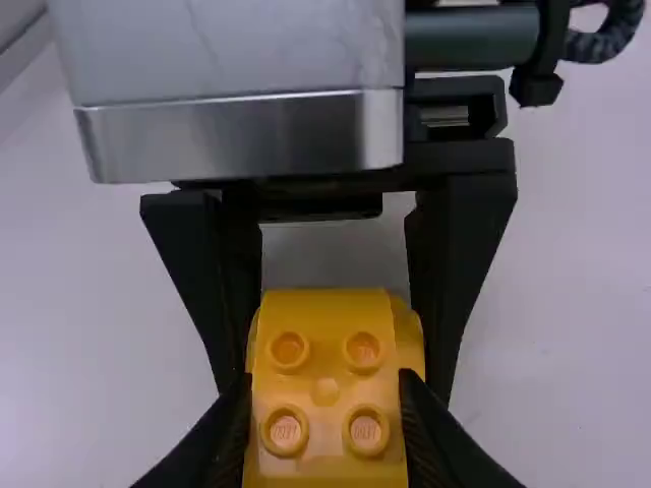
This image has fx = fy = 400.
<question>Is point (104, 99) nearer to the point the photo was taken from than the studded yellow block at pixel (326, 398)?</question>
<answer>yes</answer>
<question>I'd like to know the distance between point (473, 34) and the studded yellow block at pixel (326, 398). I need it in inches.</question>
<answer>3</answer>
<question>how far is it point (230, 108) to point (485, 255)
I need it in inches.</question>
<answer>3</answer>
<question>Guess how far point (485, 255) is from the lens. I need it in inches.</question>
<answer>4</answer>
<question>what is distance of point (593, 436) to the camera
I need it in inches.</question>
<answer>5</answer>
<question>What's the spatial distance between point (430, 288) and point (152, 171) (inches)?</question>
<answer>3</answer>
